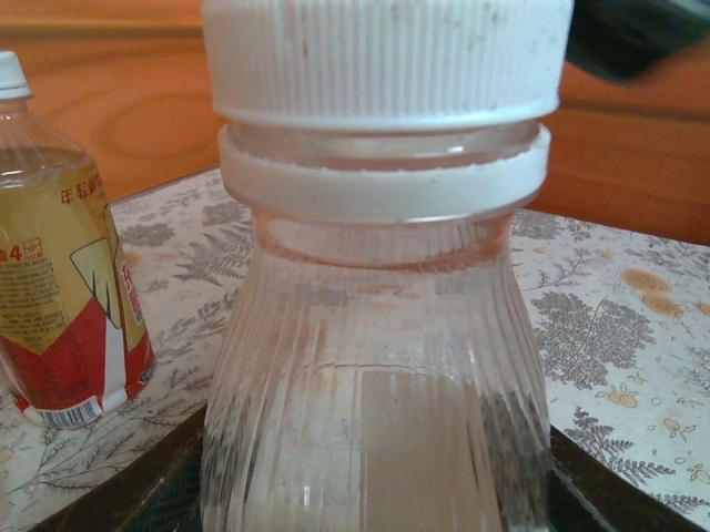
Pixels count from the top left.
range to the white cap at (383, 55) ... 51 millimeters
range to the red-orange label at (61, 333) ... 204 millimeters
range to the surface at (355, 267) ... 63 millimeters
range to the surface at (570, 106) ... 510 millimeters
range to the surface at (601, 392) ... 273 millimeters
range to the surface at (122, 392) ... 242 millimeters
